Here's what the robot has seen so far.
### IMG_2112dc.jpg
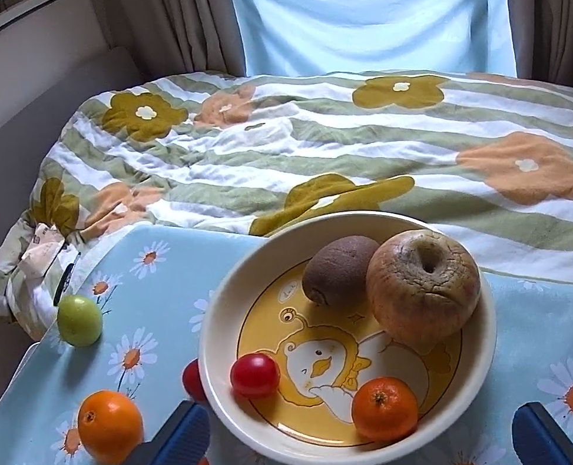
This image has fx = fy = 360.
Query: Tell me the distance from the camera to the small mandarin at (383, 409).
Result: 16.9 cm.
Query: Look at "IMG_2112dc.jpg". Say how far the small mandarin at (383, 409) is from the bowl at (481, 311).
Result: 8.9 cm.
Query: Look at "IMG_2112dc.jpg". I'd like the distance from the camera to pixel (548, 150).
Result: 61.5 cm.
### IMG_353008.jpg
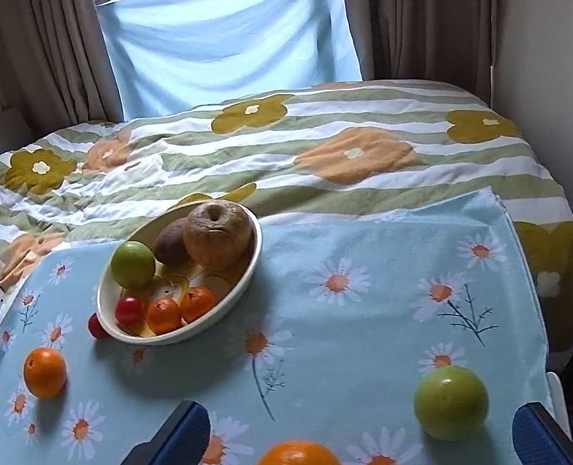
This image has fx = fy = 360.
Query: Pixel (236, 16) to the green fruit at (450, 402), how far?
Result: 164.1 cm.
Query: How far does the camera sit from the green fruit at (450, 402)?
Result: 18.8 cm.
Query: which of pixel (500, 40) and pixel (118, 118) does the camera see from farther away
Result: Pixel (118, 118).
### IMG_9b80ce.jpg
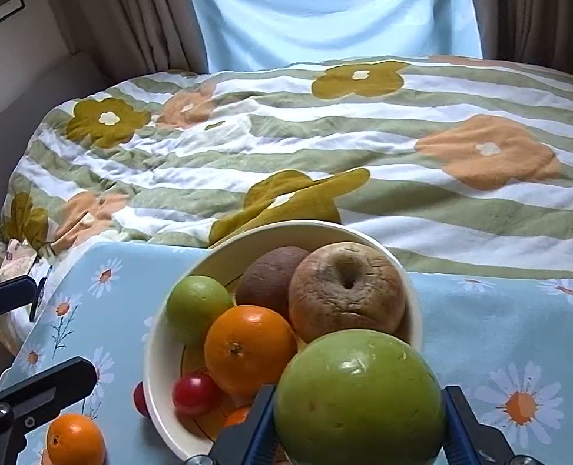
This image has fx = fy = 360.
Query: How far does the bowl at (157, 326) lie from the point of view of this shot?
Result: 26.5 cm.
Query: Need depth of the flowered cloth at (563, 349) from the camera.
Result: 18.5 cm.
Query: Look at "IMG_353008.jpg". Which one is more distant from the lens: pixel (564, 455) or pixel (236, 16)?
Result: Pixel (236, 16).
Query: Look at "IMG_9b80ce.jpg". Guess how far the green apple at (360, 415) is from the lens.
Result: 7.8 cm.
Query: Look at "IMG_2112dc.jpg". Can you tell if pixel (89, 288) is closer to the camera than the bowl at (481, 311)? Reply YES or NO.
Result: NO.
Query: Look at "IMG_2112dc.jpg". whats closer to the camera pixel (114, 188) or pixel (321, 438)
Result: Pixel (321, 438).
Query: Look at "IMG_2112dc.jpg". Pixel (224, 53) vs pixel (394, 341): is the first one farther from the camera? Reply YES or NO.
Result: YES.
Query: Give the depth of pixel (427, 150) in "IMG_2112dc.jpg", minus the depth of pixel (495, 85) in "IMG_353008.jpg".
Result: -46.6 cm.
